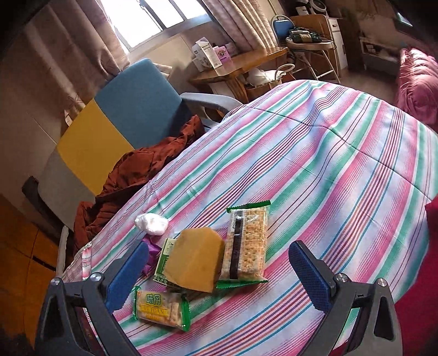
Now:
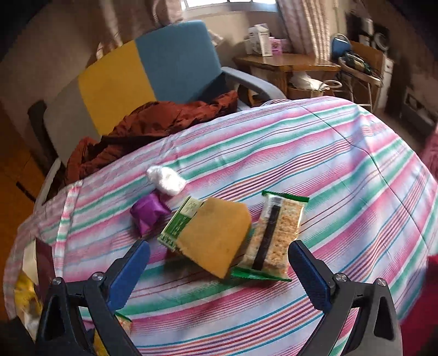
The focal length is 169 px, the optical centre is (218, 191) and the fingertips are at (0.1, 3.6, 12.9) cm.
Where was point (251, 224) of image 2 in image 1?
[223, 241]
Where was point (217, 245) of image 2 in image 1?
[195, 268]
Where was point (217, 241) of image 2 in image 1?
[194, 265]
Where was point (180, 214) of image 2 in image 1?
[163, 254]
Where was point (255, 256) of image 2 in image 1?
[229, 268]
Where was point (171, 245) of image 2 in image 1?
[163, 282]
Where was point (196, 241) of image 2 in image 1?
[179, 269]
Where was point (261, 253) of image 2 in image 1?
[233, 264]
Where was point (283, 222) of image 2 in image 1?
[248, 231]
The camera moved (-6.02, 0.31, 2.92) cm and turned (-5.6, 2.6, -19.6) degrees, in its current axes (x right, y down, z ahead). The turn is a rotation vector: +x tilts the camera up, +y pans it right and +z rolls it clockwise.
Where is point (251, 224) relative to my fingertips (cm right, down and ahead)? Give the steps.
In image 1: (223, 241)
Lens distortion: small
Corrected for the turn = (223, 241) rotated by (5.6, -2.6, 19.6) degrees = (202, 221)
Shift in x = 202 − 251 = -49 px
Pixels from centre = 202 − 218 = -16 px
Depth = (focal length × move right − pixels from centre × move ahead) / shift = (169 × (-6.02) − (-16) × 2.92) / (-49) = (-1017.38 − (-46.72)) / (-49) = -970.66 / (-49) = 19.8 cm
Right of the camera = (x − centre x) × depth / focal length = (251 − 218) × 19.8 / 169 = 3.9 cm
Down from the camera = (y − centre y) × depth / focal length = (224 − 191) × 19.8 / 169 = 3.9 cm
Offset = (right, down, depth) − fingertips = (3.9, 3.9, 19.8) − (0.1, 3.6, 12.9) = (3.8, 0.3, 6.9) cm
Between the fingers? no
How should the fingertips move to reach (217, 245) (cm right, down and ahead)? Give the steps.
In image 1: (195, 268)
Lens distortion: too large to triangulate
Depth by eye ≈ 14.5 cm
Right of the camera ≈ 0.0 cm
Down from the camera ≈ 4.8 cm
Offset = (right, down, depth) − fingertips = (0.0, 4.8, 14.5) − (0.1, 3.6, 12.9) = (-0.1, 1.2, 1.6) cm
Between the fingers? maybe
